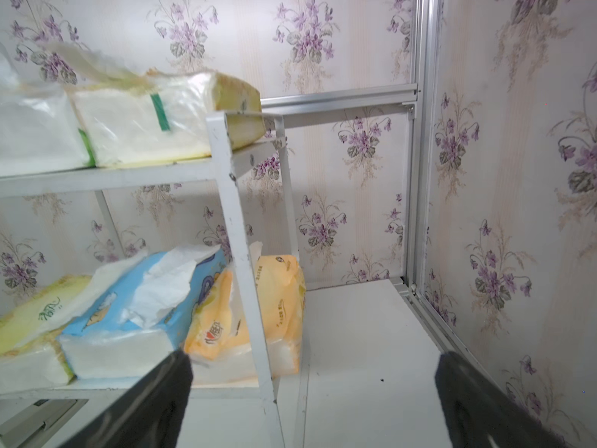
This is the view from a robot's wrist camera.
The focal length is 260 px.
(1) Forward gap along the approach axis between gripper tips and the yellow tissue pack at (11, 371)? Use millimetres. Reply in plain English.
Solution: 81mm in the pointing direction.
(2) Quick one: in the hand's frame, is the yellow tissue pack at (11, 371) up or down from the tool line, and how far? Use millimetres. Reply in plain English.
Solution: A correction of 125mm down.
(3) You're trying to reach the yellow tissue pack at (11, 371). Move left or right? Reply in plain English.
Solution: Left, as far as I can tell.
